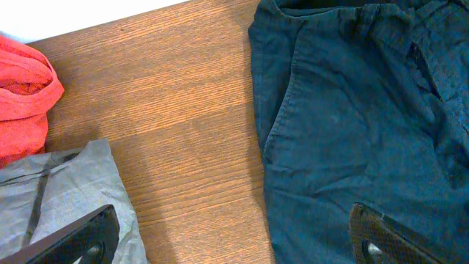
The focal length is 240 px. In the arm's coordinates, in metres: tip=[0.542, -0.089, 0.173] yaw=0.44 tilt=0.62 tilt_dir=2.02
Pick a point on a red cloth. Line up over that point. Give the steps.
Red cloth: at (31, 89)
Going straight down, the gripper lands at: (234, 187)
Error right in the picture ≈ -0.229 m
Error up in the picture ≈ 0.106 m
Picture right, in the arm's axes = (cos(yaw), sin(yaw)) = (cos(0.44), sin(0.44)) = (0.905, 0.426)
Picture up, in the arm's axes = (-sin(yaw), cos(yaw)) = (-0.426, 0.905)
Move = error right × picture right + error up × picture up = -0.229 × (0.905, 0.426) + 0.106 × (-0.426, 0.905) = (-0.252, -0.002) m
Goal = tip + move = (0.542, -0.089) + (-0.252, -0.002) = (0.290, -0.091) m
Distance to move = √((-0.252)² + (-0.002)²) = 0.252 m
Lined up before the move (within 0.02 m)? 0.252 ≥ 0.02, so no
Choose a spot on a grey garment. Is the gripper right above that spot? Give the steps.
Grey garment: at (57, 184)
Going straight down, the gripper lands at: (234, 187)
Error right in the picture ≈ -0.170 m
Error up in the picture ≈ 0.004 m
Picture right, in the arm's axes = (cos(yaw), sin(yaw)) = (cos(0.44), sin(0.44)) = (0.905, 0.426)
Picture up, in the arm's axes = (-sin(yaw), cos(yaw)) = (-0.426, 0.905)
Move = error right × picture right + error up × picture up = -0.170 × (0.905, 0.426) + 0.004 × (-0.426, 0.905) = (-0.156, -0.069) m
Goal = tip + move = (0.542, -0.089) + (-0.156, -0.069) = (0.386, -0.158) m
Distance to move = √((-0.156)² + (-0.069)²) = 0.171 m
Lined up (within 0.02 m)? 0.171 ≥ 0.02, so no
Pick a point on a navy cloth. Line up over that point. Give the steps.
Navy cloth: at (360, 67)
Going straight down, the gripper lands at: (234, 187)
Error right in the picture ≈ 0.148 m
Error up in the picture ≈ 0.143 m
Picture right, in the arm's axes = (cos(yaw), sin(yaw)) = (cos(0.44), sin(0.44)) = (0.905, 0.426)
Picture up, in the arm's axes = (-sin(yaw), cos(yaw)) = (-0.426, 0.905)
Move = error right × picture right + error up × picture up = 0.148 × (0.905, 0.426) + 0.143 × (-0.426, 0.905) = (0.073, 0.192) m
Goal = tip + move = (0.542, -0.089) + (0.073, 0.192) = (0.615, 0.103) m
Distance to move = √(0.073² + 0.192²) = 0.205 m
Lined up before the move (within 0.02 m)? 0.205 ≥ 0.02, so no
